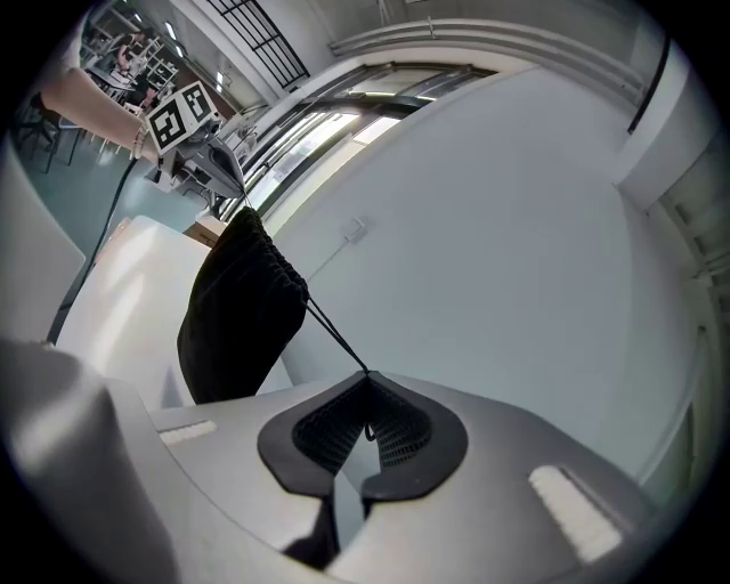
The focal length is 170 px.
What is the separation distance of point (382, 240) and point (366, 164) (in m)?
0.48

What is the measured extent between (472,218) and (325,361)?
0.74 m

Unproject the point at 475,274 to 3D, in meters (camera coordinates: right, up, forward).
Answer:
(0.348, 0.032, 0.492)

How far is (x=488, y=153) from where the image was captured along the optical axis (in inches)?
22.28

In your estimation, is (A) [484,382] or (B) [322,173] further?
(B) [322,173]

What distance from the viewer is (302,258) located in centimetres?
76.8

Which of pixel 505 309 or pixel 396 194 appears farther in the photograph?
pixel 396 194

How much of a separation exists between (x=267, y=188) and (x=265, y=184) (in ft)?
0.56

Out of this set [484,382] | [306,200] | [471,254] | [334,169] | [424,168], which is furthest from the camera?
[334,169]

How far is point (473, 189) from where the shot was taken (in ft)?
1.83

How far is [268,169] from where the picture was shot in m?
1.98

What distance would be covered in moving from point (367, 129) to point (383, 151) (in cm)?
123.3

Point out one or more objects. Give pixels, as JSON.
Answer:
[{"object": "bag", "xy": [234, 315]}]

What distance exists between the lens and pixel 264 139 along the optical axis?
241.3 cm

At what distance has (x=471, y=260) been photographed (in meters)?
0.51

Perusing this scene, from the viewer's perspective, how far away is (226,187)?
7.95 inches

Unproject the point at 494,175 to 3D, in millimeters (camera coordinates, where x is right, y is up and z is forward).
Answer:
(530, 450, 536)

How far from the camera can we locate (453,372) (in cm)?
44.4
